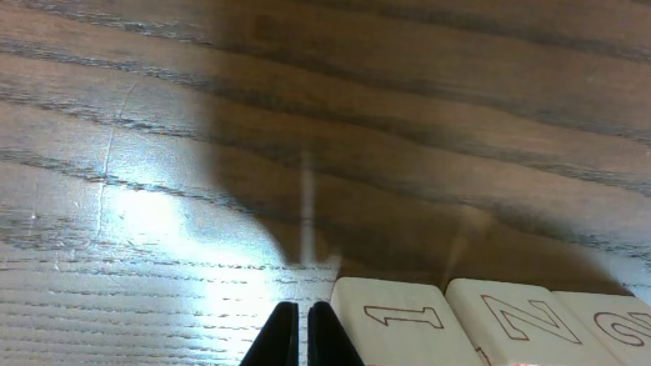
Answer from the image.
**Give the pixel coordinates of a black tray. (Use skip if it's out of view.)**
skip

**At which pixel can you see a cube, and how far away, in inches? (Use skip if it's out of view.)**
(397, 324), 3.7 in

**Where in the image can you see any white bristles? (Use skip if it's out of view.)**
skip

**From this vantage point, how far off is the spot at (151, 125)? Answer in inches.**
3.5

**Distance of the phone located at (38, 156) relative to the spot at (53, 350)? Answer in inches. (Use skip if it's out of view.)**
skip

